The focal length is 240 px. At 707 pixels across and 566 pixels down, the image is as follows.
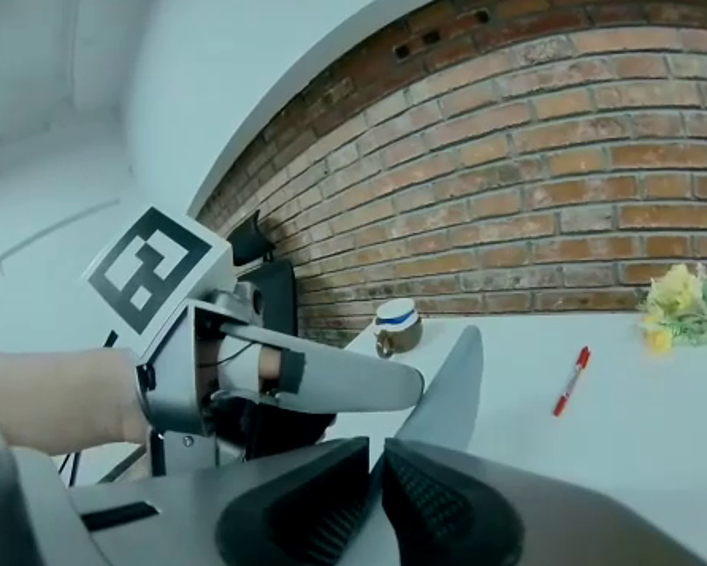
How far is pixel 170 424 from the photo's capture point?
0.083 meters

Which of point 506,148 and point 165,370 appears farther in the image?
point 506,148

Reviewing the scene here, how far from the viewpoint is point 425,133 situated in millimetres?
513

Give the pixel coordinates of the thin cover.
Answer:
(447, 386)

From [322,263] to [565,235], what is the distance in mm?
743

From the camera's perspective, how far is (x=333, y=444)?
0.297 ft

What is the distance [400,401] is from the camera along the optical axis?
4.64 inches

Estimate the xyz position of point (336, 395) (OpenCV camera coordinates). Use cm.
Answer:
(-0.9, 5.5, 10.9)

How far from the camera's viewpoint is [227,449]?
0.100 metres

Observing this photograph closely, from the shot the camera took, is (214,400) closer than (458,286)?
Yes

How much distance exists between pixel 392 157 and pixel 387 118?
0.331ft

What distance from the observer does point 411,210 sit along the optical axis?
60.7 cm

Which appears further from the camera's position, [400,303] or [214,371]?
[400,303]

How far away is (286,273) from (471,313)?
61.1cm

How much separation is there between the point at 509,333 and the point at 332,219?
618 mm

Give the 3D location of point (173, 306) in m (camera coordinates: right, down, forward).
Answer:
(-0.079, 0.008, 0.094)

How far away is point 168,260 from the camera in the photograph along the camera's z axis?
10.2 centimetres

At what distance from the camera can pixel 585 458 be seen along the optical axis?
12.9 centimetres
